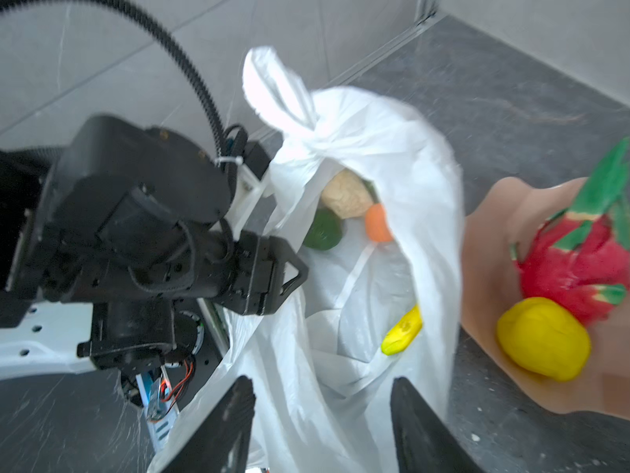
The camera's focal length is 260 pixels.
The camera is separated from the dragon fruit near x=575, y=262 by 0.26 meters.
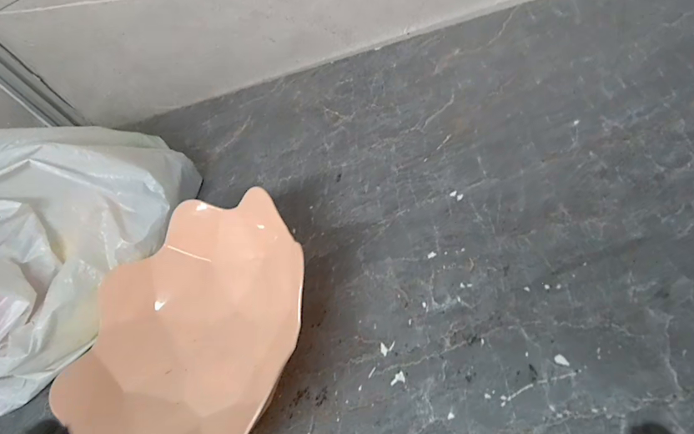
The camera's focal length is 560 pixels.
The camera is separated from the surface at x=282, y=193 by 0.59 meters.
